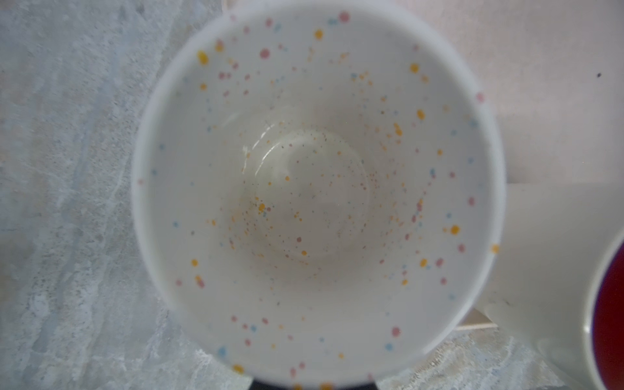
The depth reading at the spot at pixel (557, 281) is 0.08 meters.
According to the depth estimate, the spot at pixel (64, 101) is 0.14 meters from the camera.
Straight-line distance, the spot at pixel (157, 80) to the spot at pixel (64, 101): 0.06 meters.
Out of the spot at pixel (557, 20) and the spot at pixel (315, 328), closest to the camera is the spot at pixel (315, 328).
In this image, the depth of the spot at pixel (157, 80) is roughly 0.14 meters.
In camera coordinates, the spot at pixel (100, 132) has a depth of 0.14 meters.
